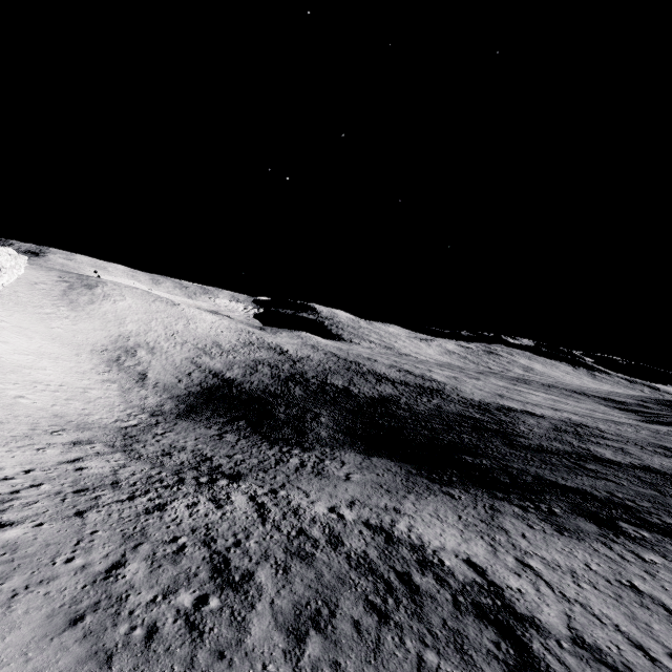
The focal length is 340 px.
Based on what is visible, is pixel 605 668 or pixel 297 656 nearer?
pixel 297 656

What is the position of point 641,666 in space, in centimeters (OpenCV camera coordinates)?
(913, 989, 1006)

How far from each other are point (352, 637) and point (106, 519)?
40.0 ft

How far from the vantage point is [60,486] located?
1838 cm

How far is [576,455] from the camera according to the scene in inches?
1478

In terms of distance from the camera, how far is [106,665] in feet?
25.6

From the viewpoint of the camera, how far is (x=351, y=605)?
1136 centimetres

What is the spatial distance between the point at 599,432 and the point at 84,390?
249 feet

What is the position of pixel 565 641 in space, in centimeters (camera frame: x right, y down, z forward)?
(739, 982, 1082)

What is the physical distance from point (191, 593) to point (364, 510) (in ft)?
40.1

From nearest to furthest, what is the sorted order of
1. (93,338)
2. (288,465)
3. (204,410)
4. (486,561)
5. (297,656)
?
(297,656), (486,561), (288,465), (204,410), (93,338)

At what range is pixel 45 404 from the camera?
1460 inches

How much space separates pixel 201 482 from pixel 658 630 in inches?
931

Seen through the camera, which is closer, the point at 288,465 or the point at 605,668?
the point at 605,668

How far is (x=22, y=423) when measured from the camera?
2989 centimetres

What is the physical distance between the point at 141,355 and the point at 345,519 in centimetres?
6109

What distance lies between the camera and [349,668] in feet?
28.7

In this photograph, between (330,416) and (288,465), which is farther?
(330,416)

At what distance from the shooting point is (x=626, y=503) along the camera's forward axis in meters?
25.1

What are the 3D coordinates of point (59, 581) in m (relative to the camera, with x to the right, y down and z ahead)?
(-8.61, 7.63, 10.45)

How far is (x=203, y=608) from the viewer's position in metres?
10.3

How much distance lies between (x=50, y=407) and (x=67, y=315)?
1512 inches

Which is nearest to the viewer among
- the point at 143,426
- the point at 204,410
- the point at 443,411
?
the point at 143,426
